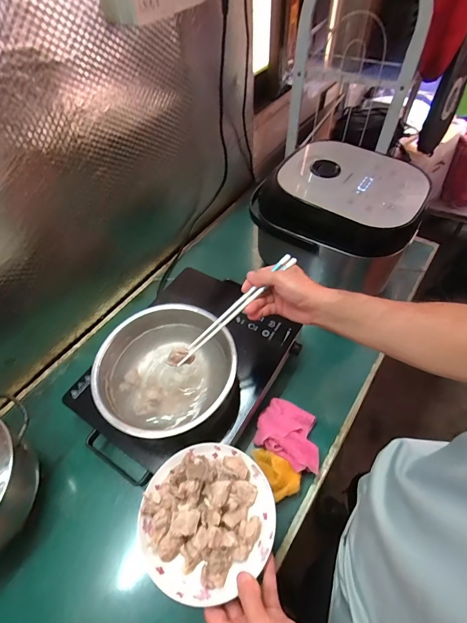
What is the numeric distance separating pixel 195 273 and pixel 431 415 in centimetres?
135.8

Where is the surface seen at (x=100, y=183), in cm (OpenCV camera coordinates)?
(-26.7, -25.7, 64.9)

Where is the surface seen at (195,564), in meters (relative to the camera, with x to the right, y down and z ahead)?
(-0.047, 0.310, 0.398)

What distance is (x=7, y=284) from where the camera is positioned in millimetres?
579

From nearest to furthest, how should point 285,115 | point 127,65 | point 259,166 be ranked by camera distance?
1. point 127,65
2. point 285,115
3. point 259,166

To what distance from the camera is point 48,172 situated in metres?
0.55

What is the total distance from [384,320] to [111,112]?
599 mm

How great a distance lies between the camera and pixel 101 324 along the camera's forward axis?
80.7cm

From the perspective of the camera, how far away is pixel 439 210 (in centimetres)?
176.2

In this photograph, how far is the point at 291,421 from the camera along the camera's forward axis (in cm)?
59.1

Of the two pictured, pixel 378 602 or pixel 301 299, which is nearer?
pixel 378 602

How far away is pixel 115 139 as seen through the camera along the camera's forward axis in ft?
2.08

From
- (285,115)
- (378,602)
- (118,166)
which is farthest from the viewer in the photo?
(285,115)

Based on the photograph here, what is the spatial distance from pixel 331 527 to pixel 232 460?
96.6cm

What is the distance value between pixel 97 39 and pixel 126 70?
0.07 metres

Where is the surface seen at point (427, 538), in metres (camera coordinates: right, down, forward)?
(0.156, 0.183, 0.261)

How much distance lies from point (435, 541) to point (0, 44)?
0.73m

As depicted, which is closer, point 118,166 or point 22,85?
point 22,85

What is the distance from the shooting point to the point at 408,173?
0.69 m

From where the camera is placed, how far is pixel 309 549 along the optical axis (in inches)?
43.85

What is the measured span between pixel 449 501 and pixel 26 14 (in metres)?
0.74

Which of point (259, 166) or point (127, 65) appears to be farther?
point (259, 166)

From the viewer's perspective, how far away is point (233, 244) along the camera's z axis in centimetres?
88.4
